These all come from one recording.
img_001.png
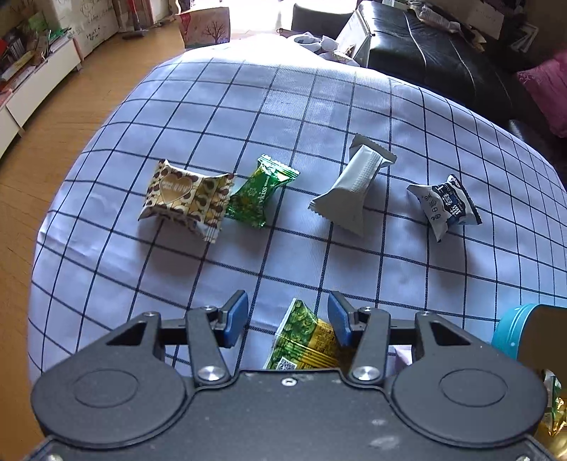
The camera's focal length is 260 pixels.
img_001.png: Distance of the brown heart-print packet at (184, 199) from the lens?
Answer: The brown heart-print packet at (184, 199) has a depth from the camera of 164 millimeters.
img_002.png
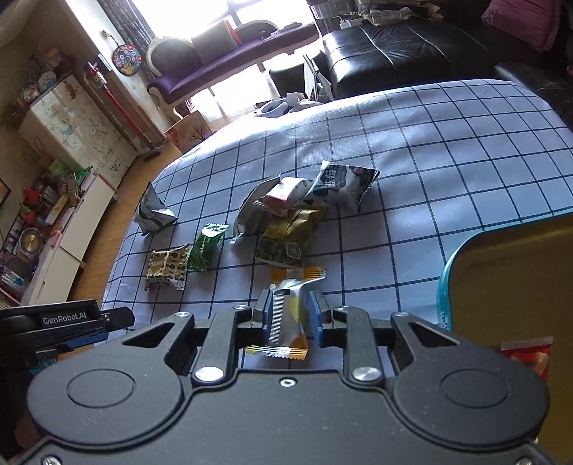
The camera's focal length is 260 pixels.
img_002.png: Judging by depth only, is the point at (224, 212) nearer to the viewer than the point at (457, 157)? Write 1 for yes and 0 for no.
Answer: 0
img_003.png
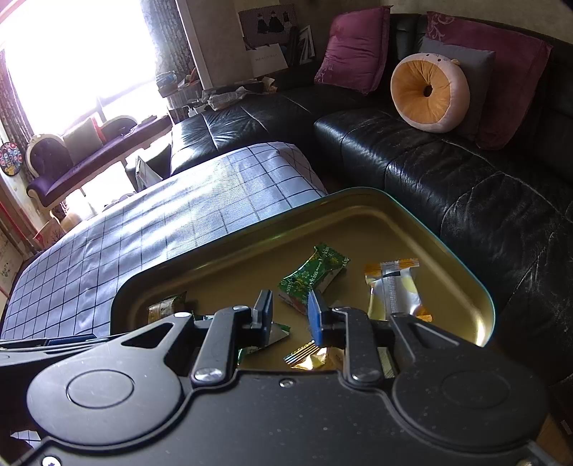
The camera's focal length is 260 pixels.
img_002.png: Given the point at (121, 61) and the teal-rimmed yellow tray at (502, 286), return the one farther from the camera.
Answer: Between the point at (121, 61) and the teal-rimmed yellow tray at (502, 286), the more distant from the lens is the point at (121, 61).
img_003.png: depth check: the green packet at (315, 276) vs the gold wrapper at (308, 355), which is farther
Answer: Depth comparison of the green packet at (315, 276) and the gold wrapper at (308, 355): the farther is the green packet.
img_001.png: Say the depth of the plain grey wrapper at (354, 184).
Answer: The scene depth at the plain grey wrapper at (354, 184) is 176 millimeters.
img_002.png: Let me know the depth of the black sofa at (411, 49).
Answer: The photo places the black sofa at (411, 49) at a depth of 860 millimeters.
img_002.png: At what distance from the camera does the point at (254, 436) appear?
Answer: The camera sees the point at (254, 436) at a depth of 38 millimeters.
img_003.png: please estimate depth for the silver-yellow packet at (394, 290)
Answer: From where the picture was taken, the silver-yellow packet at (394, 290) is about 196 millimeters away.
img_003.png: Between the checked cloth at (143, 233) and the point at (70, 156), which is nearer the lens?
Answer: Measured from the camera, the closer of the point at (70, 156) and the checked cloth at (143, 233) is the checked cloth at (143, 233).
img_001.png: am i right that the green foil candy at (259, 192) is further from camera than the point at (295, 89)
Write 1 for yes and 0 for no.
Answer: 0
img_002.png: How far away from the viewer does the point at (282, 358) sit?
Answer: The z-distance from the camera to the point at (282, 358) is 180 millimeters.
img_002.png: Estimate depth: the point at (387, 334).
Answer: The camera is separated from the point at (387, 334) by 82 millimeters.
